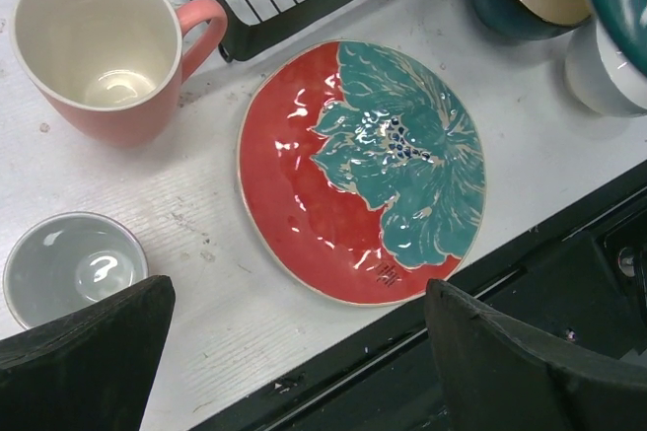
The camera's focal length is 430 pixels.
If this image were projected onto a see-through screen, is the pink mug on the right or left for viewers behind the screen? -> right
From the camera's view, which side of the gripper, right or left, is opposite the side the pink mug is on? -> right
